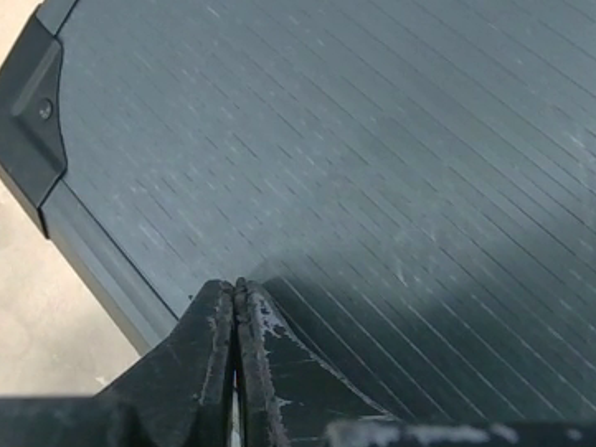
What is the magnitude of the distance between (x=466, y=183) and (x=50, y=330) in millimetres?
240

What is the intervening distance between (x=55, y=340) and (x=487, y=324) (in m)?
0.24

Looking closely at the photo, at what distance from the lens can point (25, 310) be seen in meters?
0.32

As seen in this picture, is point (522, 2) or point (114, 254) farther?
point (114, 254)

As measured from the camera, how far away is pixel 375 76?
0.446 feet

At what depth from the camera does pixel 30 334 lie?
0.32 m

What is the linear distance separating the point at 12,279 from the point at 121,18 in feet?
0.65

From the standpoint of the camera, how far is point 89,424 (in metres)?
0.03

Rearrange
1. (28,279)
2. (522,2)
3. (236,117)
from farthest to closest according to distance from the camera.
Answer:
(28,279) > (236,117) > (522,2)

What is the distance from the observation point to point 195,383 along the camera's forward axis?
90 millimetres

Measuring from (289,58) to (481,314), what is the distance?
62mm

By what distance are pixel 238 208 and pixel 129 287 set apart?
36mm

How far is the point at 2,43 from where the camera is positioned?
0.33 m

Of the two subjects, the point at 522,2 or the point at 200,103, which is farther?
the point at 200,103

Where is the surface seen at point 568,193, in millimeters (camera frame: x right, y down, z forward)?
(44, -5, 121)

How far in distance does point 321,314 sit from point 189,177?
4.4 cm

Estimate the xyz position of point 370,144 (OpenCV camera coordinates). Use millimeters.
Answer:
(13, -15, 136)

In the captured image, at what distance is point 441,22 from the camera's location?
131mm

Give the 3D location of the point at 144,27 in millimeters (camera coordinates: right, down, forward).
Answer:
(-36, -46, 164)

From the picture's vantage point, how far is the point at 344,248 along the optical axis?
139 mm

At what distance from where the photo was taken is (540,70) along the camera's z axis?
0.404ft

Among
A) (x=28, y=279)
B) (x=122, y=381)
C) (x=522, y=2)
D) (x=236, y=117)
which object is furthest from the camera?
(x=28, y=279)
